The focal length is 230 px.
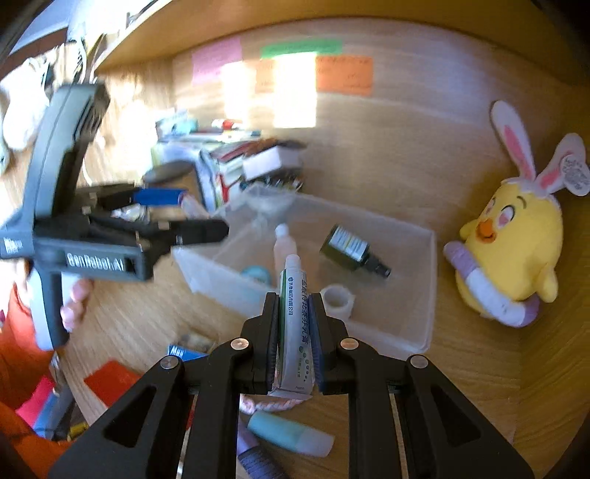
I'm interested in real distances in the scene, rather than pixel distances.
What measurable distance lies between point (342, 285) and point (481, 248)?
0.178m

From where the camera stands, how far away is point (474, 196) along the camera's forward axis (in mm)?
258

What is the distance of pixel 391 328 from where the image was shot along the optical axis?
22.1 cm

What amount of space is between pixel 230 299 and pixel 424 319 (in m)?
0.189

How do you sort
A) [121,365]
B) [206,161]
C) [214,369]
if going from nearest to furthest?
[214,369] → [121,365] → [206,161]

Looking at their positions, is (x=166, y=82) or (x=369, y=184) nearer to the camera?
(x=369, y=184)

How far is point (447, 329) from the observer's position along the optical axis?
0.687ft

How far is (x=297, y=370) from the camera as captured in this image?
0.091 m

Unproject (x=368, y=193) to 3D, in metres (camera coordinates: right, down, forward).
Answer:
(0.129, -0.084, 0.360)

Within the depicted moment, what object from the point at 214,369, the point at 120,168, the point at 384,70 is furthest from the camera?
the point at 120,168

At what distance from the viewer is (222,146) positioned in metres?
0.320

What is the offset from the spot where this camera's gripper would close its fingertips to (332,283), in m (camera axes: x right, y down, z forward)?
(0.050, 0.013, 0.146)

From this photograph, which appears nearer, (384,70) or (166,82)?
(384,70)

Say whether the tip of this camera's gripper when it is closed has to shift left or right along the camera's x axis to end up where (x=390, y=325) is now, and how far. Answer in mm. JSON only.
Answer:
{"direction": "right", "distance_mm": 109}

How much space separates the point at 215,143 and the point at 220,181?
0.068 m

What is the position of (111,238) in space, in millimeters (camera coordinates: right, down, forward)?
(-87, -3, 85)

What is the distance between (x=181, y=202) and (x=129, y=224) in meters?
0.103

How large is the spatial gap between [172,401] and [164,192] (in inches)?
7.47

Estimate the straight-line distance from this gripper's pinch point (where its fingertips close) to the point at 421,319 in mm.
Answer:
117

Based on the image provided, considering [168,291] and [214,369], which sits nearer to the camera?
[214,369]

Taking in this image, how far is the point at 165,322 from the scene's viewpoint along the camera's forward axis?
23.0 centimetres

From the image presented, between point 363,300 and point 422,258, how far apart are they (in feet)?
0.297

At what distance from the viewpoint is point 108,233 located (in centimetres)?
8.5

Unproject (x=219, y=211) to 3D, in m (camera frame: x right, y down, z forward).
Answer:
(-0.087, -0.040, 0.268)

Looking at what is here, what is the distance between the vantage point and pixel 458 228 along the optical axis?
0.988 ft

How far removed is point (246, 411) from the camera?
0.505 ft

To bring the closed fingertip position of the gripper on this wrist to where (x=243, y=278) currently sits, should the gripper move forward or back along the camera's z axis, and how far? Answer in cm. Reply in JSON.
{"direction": "forward", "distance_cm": 5.8}
